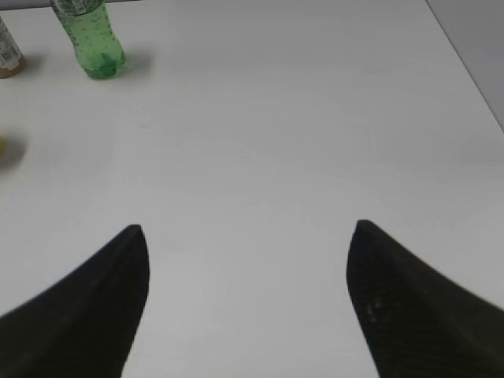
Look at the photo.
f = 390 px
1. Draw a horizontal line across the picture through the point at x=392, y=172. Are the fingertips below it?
yep
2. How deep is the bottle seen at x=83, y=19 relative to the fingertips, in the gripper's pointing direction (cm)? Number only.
38.8
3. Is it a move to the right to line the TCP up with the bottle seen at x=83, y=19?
nope
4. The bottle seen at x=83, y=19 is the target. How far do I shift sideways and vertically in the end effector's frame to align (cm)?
left: 18.5, up: 5.1
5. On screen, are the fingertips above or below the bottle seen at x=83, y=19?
below
